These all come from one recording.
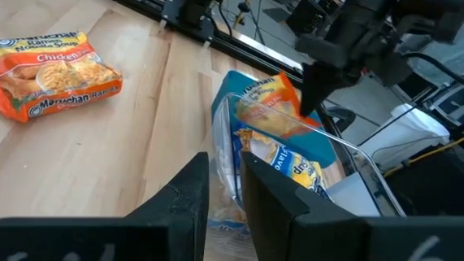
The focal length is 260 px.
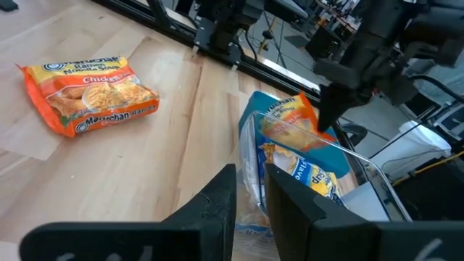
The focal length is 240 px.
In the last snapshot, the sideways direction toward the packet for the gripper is left.
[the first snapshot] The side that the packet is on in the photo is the left.
